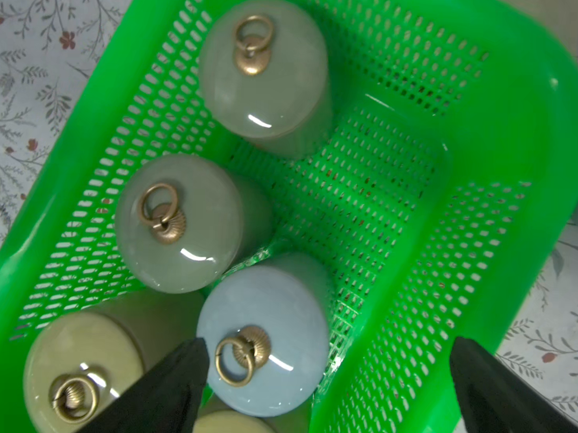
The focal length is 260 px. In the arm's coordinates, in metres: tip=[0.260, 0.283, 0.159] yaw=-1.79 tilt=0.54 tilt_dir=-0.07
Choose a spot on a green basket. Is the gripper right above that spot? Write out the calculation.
Green basket: at (430, 204)
Spot straight below the gripper: (344, 277)
Gap right in the picture: about 0.077 m
Gap up in the picture: about 0.063 m
Picture right, in the arm's axes = (cos(yaw), sin(yaw)) = (cos(-1.79), sin(-1.79)) = (-0.217, -0.976)
Picture up, in the arm's axes = (-sin(yaw), cos(yaw)) = (0.976, -0.217)
Move = gap right * picture right + gap up * picture up = 0.077 * (-0.217, -0.976) + 0.063 * (0.976, -0.217) = (0.045, -0.089) m
New position = tip + move = (0.260, 0.283) + (0.045, -0.089) = (0.305, 0.194) m
Distance to move = sqrt(0.045^2 + (-0.089)^2) = 0.100 m
Lined up (within 0.02 m)? 0.100 >= 0.02, so no
